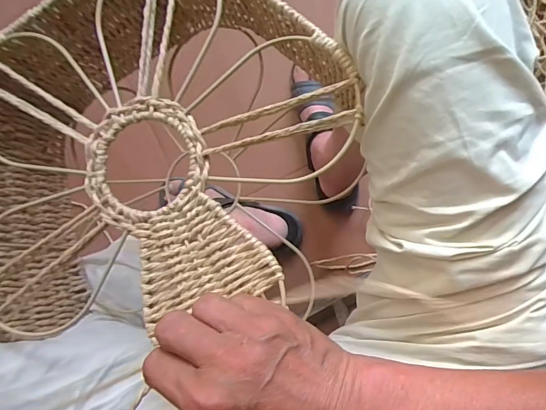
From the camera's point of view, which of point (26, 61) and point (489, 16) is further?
point (26, 61)

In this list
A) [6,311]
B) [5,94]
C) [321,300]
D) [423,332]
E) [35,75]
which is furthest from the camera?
[321,300]

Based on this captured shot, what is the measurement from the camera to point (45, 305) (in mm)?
408

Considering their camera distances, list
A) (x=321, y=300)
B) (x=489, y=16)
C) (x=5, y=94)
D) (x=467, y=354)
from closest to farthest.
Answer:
(x=489, y=16), (x=467, y=354), (x=5, y=94), (x=321, y=300)

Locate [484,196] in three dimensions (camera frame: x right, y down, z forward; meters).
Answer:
(0.143, -0.006, 0.239)

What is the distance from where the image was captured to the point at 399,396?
0.222m

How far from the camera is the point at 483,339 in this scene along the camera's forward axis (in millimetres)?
266

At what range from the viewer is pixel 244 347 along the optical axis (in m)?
0.226

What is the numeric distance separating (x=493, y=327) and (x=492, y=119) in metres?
0.157

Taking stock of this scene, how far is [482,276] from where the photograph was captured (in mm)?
253

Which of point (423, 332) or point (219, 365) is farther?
point (423, 332)

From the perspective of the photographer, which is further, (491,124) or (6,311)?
(6,311)

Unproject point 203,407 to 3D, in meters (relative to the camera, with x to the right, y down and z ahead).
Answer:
(-0.037, 0.113, 0.215)

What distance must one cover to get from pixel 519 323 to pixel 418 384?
10.6 centimetres

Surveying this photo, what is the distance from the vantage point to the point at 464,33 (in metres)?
0.217

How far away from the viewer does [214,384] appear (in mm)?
218

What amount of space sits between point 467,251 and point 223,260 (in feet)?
0.593

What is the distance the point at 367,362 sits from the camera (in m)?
0.249

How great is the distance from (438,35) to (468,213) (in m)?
0.114

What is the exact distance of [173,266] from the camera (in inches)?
12.28

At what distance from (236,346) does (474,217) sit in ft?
0.577

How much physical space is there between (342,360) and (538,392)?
0.399ft

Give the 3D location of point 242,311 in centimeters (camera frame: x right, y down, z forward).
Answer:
(-1.8, 7.1, 25.5)
